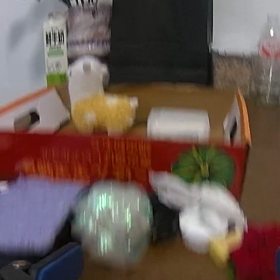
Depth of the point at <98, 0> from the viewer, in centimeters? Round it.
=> 84 cm
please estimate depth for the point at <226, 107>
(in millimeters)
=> 464 mm
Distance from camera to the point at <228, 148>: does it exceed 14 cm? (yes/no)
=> Yes
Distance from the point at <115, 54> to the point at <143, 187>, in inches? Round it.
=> 22 in
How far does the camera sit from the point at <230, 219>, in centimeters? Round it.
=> 23 cm
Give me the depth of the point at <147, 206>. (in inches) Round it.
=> 9 in
